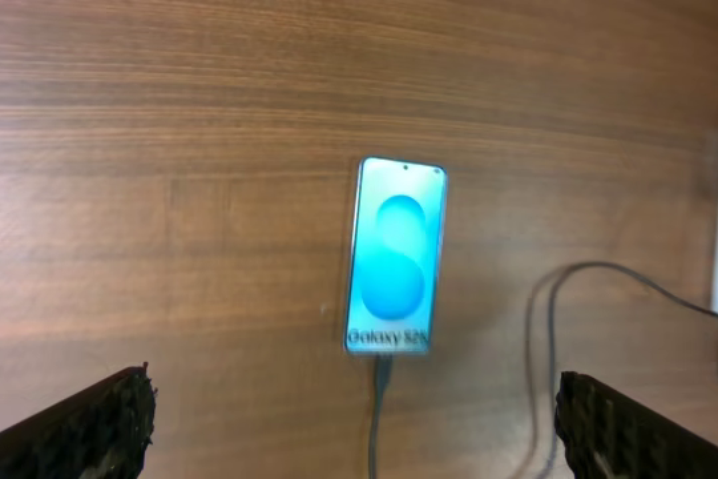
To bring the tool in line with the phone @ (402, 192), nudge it right.
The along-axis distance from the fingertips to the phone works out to 9.3 inches.
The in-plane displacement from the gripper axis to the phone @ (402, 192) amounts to 1.2 inches right and 1.5 inches down.
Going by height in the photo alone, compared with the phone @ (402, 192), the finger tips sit lower.
